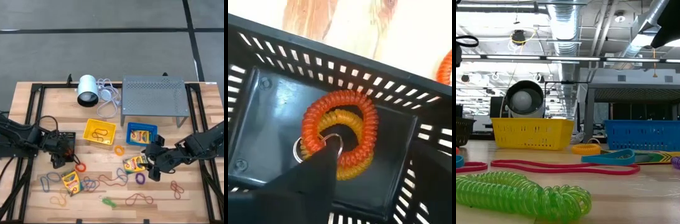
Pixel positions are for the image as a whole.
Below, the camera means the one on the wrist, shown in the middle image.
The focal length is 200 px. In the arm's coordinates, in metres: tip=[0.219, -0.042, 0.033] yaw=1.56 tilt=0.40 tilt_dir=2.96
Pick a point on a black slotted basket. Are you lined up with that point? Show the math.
Black slotted basket: at (344, 56)
Spot straight below the gripper: (371, 145)
Offset right in the picture ≈ -0.018 m
Offset up in the picture ≈ 0.048 m
Picture right, in the arm's axes = (cos(yaw), sin(yaw)) = (cos(1.56), sin(1.56)) = (0.011, 1.000)
Picture up, in the arm's axes = (-sin(yaw), cos(yaw)) = (-1.000, 0.011)
Move = offset right · picture right + offset up · picture up = -0.018 · (0.011, 1.000) + 0.048 · (-1.000, 0.011) = (-0.048, -0.017) m
Goal = tip + move = (0.219, -0.042) + (-0.048, -0.017) = (0.171, -0.059) m
Length of the move = √((-0.048)² + (-0.017)²) = 0.051 m
Lined up (within 0.02 m)? 0.051 ≥ 0.02, so no
